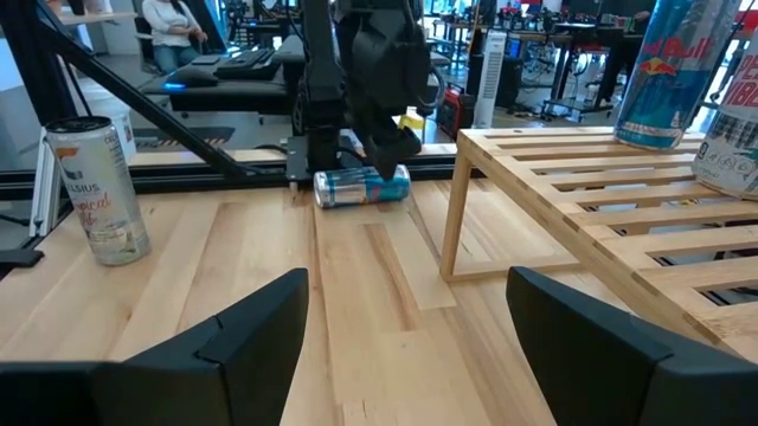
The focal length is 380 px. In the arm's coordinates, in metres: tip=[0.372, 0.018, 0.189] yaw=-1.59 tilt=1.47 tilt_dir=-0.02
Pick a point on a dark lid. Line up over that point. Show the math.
Dark lid: at (77, 124)
Going straight down, the gripper lands: below the image
Offset right in the image: about -0.306 m
Offset up in the image: about 0.282 m
Image right, in the arm's axes = (cos(yaw), sin(yaw)) = (cos(-1.59), sin(-1.59)) = (-0.019, -1.000)
Image up, in the arm's axes = (-sin(yaw), cos(yaw)) = (1.000, -0.019)
Move = offset right * image right + offset up * image up = -0.306 * (-0.019, -1.000) + 0.282 * (1.000, -0.019) = (0.288, 0.301) m
New position = tip + move = (0.372, 0.018) + (0.288, 0.301) = (0.660, 0.319) m
Length of the move = sqrt(0.288^2 + 0.301^2) = 0.417 m
Lined up before moving (within 0.02 m)? 0.417 >= 0.02, so no
